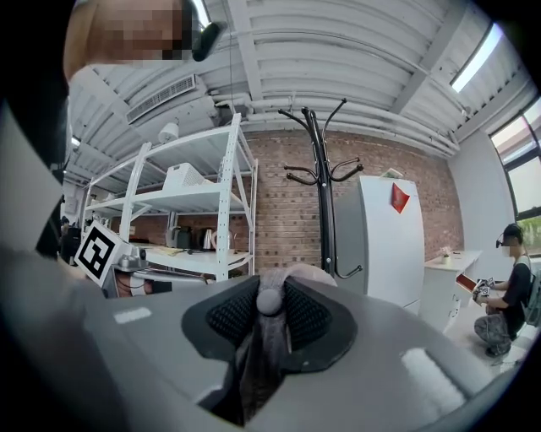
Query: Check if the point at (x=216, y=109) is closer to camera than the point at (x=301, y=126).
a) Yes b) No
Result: a
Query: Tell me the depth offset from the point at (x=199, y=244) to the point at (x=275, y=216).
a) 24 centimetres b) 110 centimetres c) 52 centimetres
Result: a
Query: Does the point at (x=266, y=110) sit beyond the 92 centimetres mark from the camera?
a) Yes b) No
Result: a
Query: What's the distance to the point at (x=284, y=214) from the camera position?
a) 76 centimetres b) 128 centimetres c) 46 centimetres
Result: b
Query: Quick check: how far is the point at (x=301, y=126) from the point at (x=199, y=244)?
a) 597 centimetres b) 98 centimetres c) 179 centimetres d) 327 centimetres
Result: c
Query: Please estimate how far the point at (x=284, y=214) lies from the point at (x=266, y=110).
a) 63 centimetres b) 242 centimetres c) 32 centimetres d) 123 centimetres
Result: d
